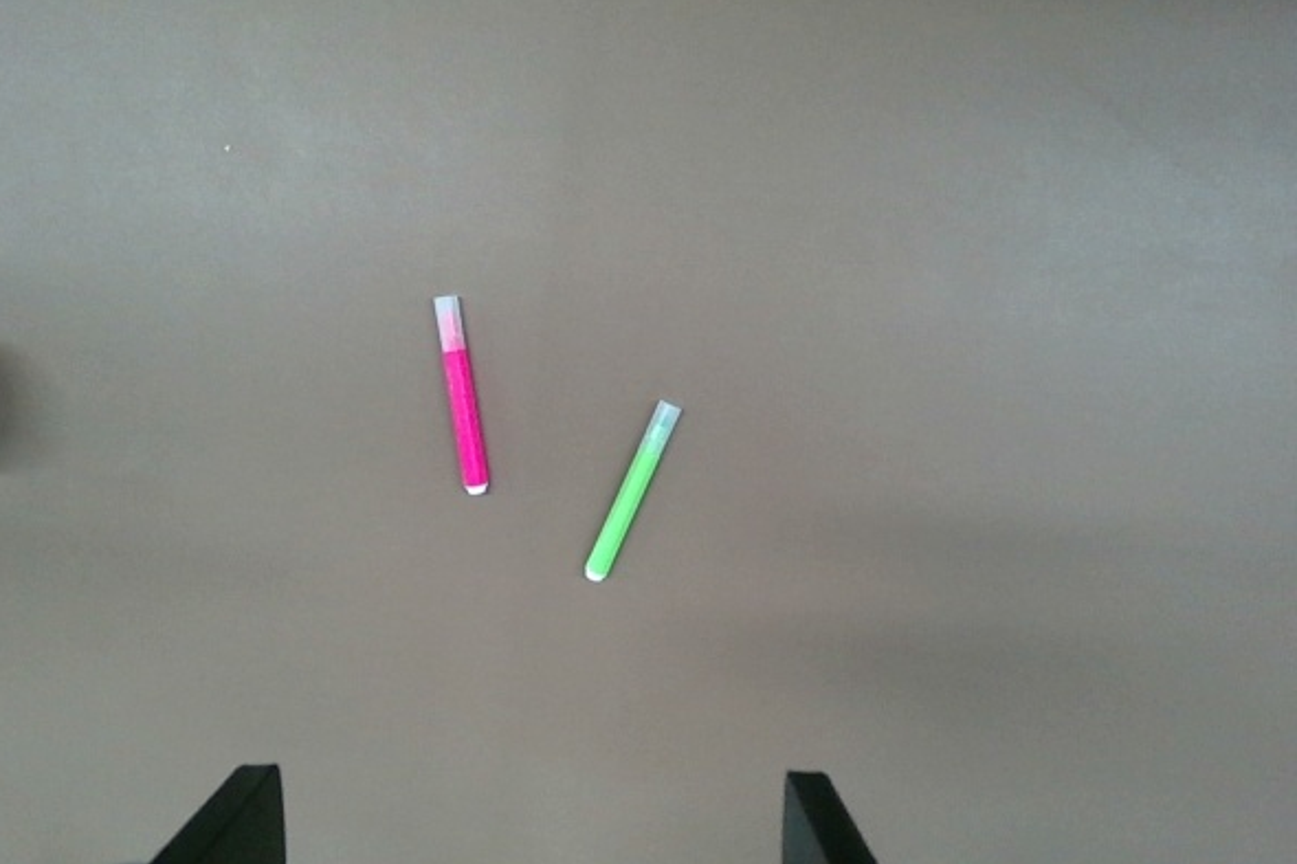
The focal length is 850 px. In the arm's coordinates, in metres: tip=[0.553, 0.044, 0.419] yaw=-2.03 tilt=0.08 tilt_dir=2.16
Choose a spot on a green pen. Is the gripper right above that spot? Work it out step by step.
Green pen: at (632, 495)
Going straight down, the gripper lands at: (603, 453)
Error right in the picture ≈ 0.019 m
Error up in the picture ≈ -0.027 m
Picture right, in the arm's axes = (cos(yaw), sin(yaw)) = (cos(-2.03), sin(-2.03)) = (-0.443, -0.896)
Picture up, in the arm's axes = (-sin(yaw), cos(yaw)) = (0.896, -0.443)
Move = error right · picture right + error up · picture up = 0.019 · (-0.443, -0.896) + (-0.027) · (0.896, -0.443) = (-0.033, -0.005) m
New position = tip + move = (0.553, 0.044) + (-0.033, -0.005) = (0.520, 0.039) m
Length of the move = √((-0.033)² + (-0.005)²) = 0.033 m
Lined up (within 0.02 m)? 0.033 ≥ 0.02, so no
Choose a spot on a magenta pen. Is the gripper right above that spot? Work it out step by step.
Magenta pen: at (464, 399)
Going straight down, the gripper lands at: (603, 453)
Error right in the picture ≈ -0.091 m
Error up in the picture ≈ 0.039 m
Picture right, in the arm's axes = (cos(yaw), sin(yaw)) = (cos(-2.03), sin(-2.03)) = (-0.443, -0.896)
Picture up, in the arm's axes = (-sin(yaw), cos(yaw)) = (0.896, -0.443)
Move = error right · picture right + error up · picture up = -0.091 · (-0.443, -0.896) + 0.039 · (0.896, -0.443) = (0.075, 0.064) m
New position = tip + move = (0.553, 0.044) + (0.075, 0.064) = (0.628, 0.108) m
Length of the move = √(0.075² + 0.064²) = 0.099 m
Lined up (within 0.02 m)? 0.099 ≥ 0.02, so no
